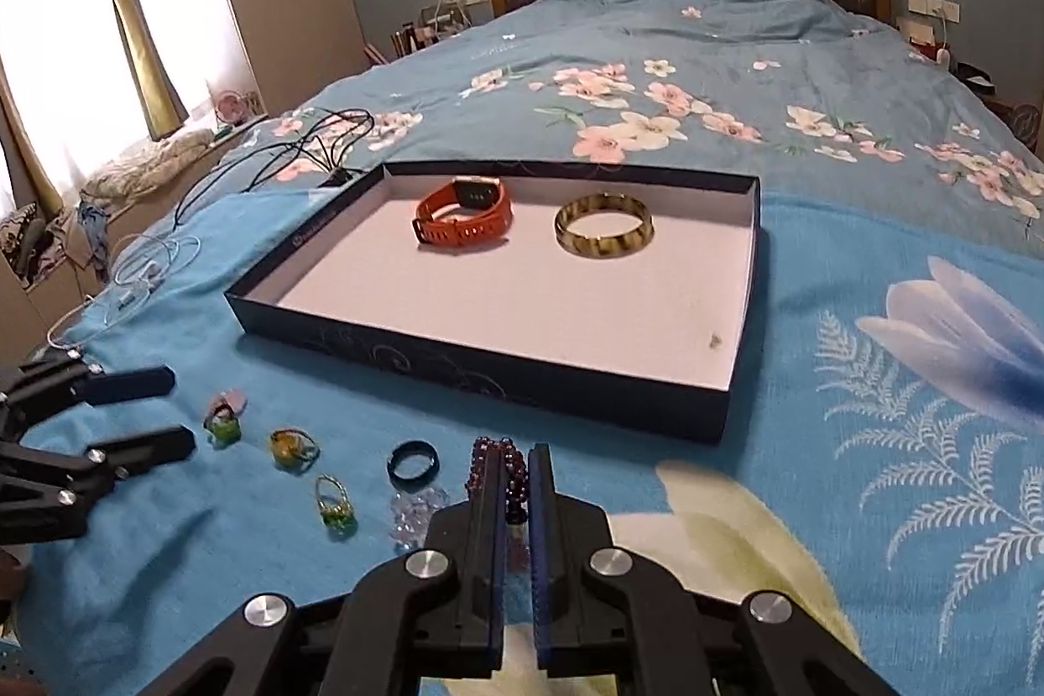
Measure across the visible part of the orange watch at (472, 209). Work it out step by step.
Physical size ≈ 6.7 cm
Endpoints: (412, 221), (509, 202)
Size in the image = sqrt((509 - 412)^2 + (221 - 202)^2) = 99 px
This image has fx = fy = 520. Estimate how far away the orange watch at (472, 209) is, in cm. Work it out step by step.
Distance = focal length * physical size / size in the image = 520 * 6.7 / 99 = 35.2 cm
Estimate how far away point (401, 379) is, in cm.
25.5
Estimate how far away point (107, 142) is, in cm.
180.1
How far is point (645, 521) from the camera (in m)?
0.175
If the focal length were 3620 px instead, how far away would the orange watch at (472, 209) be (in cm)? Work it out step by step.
Distance = focal length * physical size / size in the image = 3620 * 6.7 / 99 = 245.0 cm
